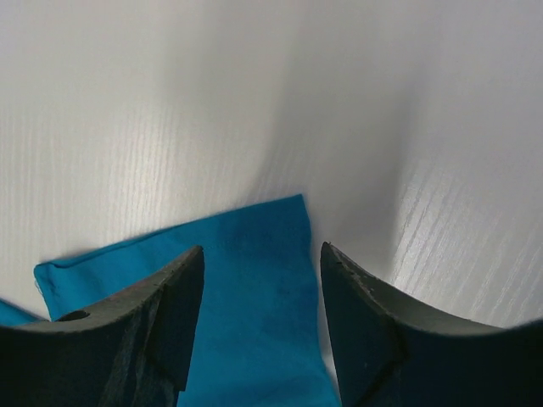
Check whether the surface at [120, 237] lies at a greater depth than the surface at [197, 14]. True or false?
true

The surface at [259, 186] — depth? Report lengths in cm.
~16.0 centimeters

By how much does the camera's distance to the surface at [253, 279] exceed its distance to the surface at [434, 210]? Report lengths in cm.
~2.5 centimeters

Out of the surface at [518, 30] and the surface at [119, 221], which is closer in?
the surface at [518, 30]

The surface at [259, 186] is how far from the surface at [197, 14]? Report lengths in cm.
~8.1 centimeters

